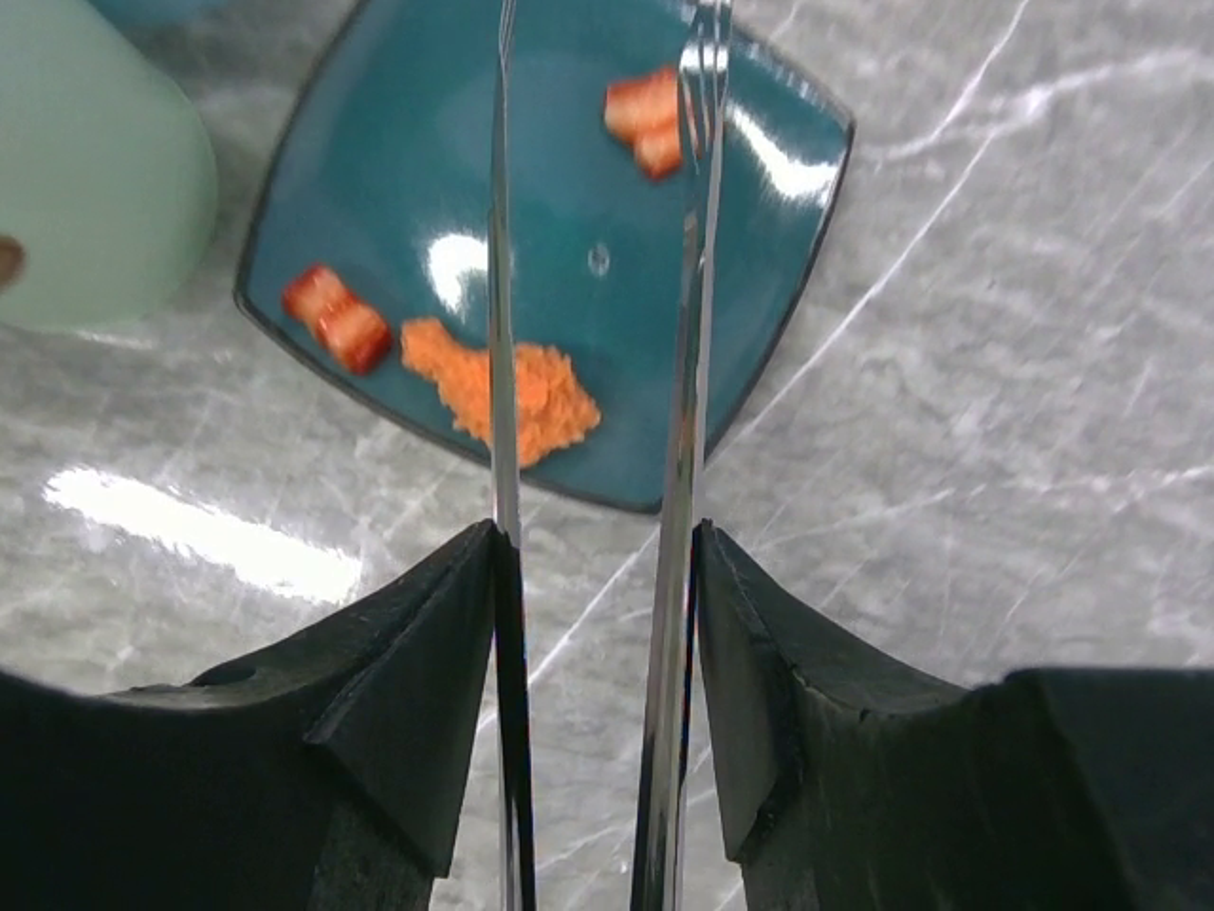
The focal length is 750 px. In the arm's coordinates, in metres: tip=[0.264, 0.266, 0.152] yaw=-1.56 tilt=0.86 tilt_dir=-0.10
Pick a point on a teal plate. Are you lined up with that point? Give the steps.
Teal plate: at (376, 185)
Going straight down, the gripper lands at: (566, 493)
Offset right in the picture: about -0.066 m
Offset up in the picture: about 0.108 m
Picture right, in the arm's axes = (cos(yaw), sin(yaw)) = (cos(-1.56), sin(-1.56)) = (0.011, -1.000)
Picture up, in the arm's axes = (-sin(yaw), cos(yaw)) = (1.000, 0.011)
Move = offset right * picture right + offset up * picture up = -0.066 * (0.011, -1.000) + 0.108 * (1.000, 0.011) = (0.107, 0.067) m
Goal = tip + move = (0.264, 0.266) + (0.107, 0.067) = (0.371, 0.333) m
Length of the move = sqrt(0.107^2 + 0.067^2) = 0.126 m
Lined up (within 0.02 m)? 0.126 >= 0.02, so no
